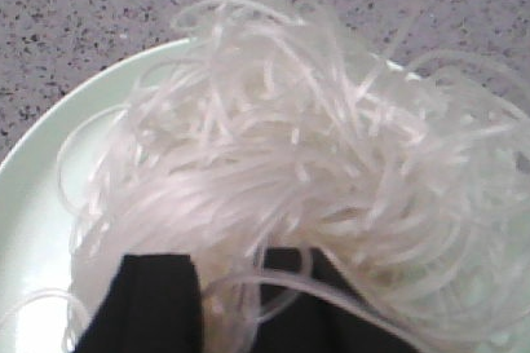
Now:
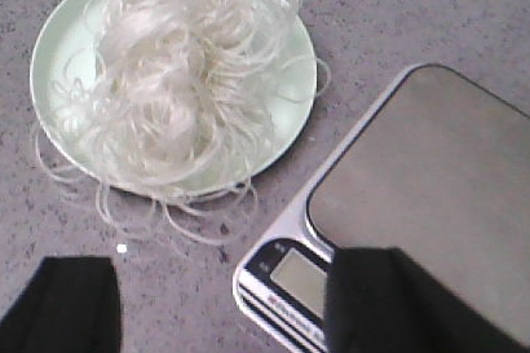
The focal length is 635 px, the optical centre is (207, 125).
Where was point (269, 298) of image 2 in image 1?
out of view
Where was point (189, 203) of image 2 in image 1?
out of view
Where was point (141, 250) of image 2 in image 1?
out of view
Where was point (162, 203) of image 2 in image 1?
out of view
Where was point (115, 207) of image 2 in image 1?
out of view
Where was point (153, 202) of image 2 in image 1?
out of view
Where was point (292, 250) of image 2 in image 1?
out of view
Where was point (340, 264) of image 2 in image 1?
on the gripper
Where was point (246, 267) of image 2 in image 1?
out of view
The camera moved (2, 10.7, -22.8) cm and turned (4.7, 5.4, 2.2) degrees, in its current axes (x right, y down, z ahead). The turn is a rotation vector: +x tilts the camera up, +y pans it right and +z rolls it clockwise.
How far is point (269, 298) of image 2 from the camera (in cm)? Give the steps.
Same point in image 1: out of view, so can't triangulate
Estimated depth ≈ 34.6 cm
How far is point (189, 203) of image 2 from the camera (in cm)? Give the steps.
Same point in image 1: out of view, so can't triangulate
Estimated depth ≈ 39.1 cm
